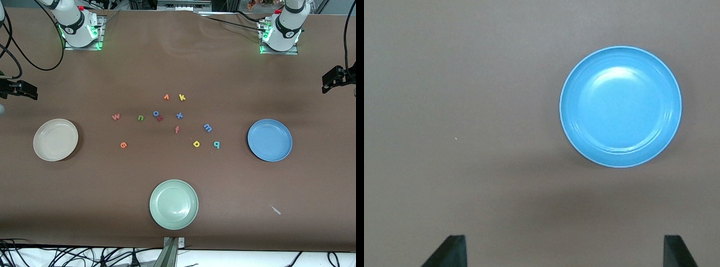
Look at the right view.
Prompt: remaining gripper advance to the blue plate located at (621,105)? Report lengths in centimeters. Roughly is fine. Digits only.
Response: 40

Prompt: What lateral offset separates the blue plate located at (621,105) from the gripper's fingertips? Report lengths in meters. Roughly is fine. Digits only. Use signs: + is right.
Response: 0.07

